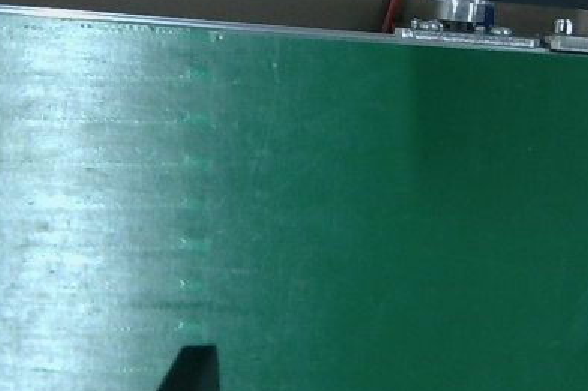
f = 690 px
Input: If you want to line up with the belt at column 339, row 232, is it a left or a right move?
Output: Left
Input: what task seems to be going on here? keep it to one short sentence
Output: no clear task is visible, the gripper is just over an empty green belt.
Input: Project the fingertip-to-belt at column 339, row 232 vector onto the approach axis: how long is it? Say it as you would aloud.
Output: Eight centimetres
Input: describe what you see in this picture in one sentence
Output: a flat green surface that looks like a conveyor belt, with bright glare on the left, metal hardware along the top edge and a dark gripper tip poking in at the bottom.
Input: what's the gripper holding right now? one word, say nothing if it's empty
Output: nothing
